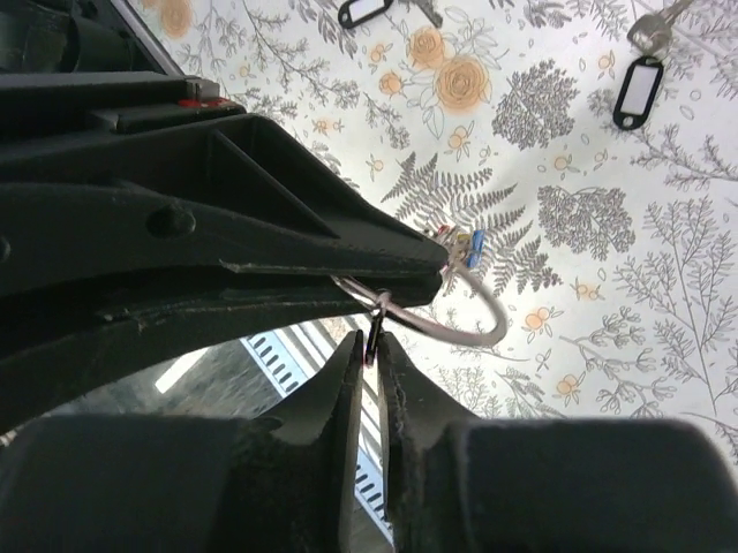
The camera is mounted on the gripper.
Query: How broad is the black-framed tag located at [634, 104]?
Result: 2.2 cm
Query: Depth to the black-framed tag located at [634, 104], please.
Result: 30.7 cm
